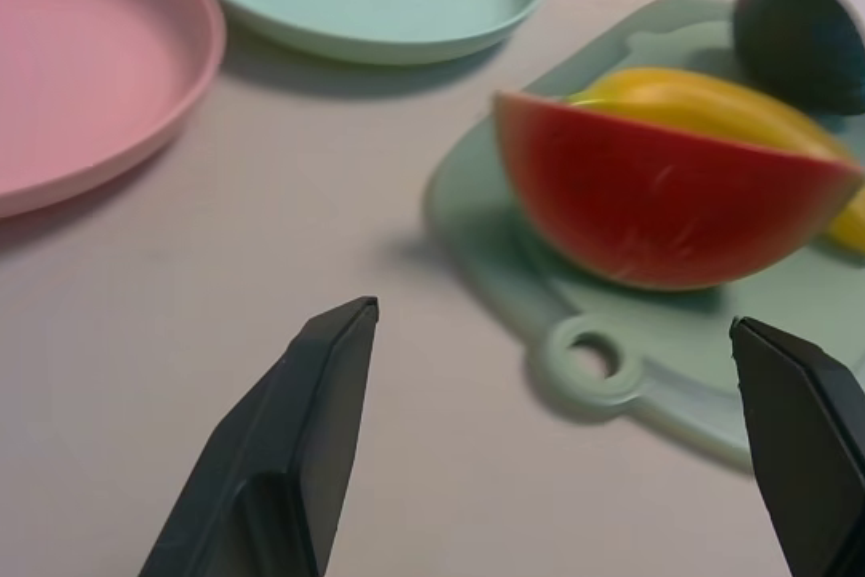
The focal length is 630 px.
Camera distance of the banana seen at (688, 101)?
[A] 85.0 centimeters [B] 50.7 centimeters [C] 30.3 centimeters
C
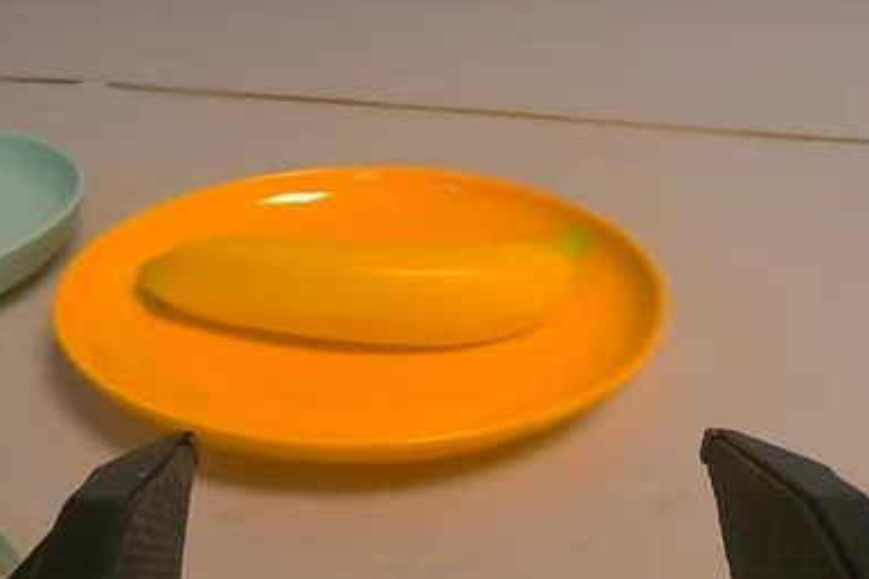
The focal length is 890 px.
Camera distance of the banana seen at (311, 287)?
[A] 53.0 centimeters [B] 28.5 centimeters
B
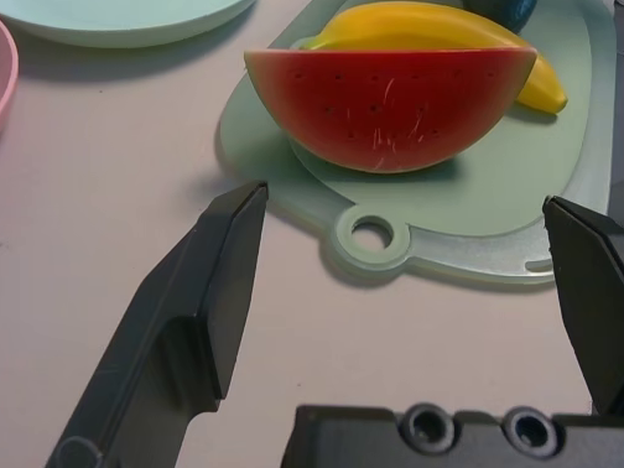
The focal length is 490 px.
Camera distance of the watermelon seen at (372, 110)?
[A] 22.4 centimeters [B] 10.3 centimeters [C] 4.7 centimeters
A
